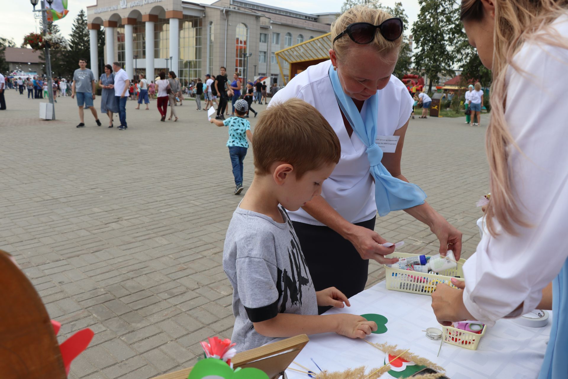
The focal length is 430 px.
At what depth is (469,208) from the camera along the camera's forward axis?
609 cm

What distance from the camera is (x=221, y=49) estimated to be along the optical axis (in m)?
49.4

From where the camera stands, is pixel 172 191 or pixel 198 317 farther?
pixel 172 191

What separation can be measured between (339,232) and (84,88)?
464 inches

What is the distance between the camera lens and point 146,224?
4812 millimetres

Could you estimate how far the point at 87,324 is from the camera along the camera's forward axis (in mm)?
2875

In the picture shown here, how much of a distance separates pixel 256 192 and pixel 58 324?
0.86 meters

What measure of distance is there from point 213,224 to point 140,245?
949 mm

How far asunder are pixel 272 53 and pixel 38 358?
6006 centimetres

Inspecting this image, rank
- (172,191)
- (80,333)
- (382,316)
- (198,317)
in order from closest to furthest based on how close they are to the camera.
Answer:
1. (80,333)
2. (382,316)
3. (198,317)
4. (172,191)

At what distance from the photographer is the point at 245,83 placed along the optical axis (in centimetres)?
5169

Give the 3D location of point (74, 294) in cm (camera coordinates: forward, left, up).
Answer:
(326, 160, -80)

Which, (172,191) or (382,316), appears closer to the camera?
(382,316)

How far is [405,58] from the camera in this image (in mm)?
34844

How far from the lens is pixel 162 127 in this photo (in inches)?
530

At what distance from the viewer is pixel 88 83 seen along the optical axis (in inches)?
459

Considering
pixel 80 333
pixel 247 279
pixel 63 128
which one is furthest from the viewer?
pixel 63 128

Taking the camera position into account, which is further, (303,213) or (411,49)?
(411,49)

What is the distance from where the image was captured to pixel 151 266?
379cm

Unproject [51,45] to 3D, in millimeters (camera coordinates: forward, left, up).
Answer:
(13930, 7586, 4708)

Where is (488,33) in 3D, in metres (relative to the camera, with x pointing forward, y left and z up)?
(0.91, -0.44, 0.33)

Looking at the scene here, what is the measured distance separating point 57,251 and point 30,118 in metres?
13.2

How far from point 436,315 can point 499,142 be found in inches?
21.7
